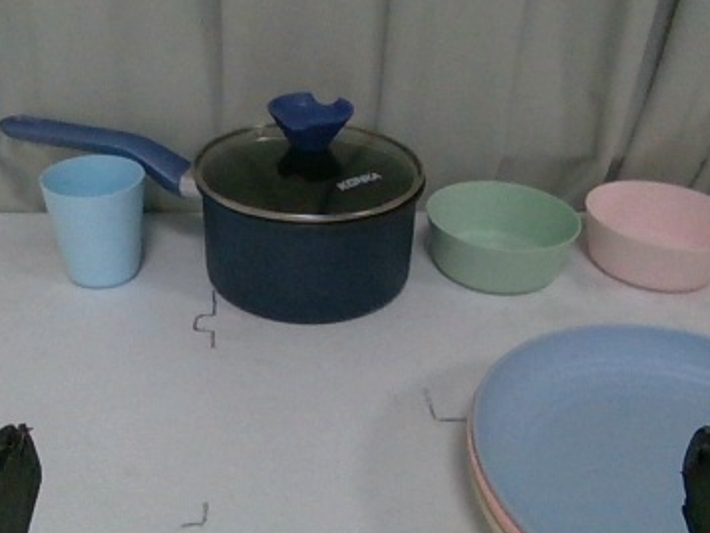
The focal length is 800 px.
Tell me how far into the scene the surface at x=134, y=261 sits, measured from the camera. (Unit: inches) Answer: about 23.8 in
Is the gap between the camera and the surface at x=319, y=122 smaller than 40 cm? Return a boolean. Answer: false
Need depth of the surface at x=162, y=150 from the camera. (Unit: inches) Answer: about 24.0 in
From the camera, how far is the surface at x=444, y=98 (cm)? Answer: about 63.9 cm
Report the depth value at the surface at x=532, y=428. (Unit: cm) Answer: about 46.5 cm
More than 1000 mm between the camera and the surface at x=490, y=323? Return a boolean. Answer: false
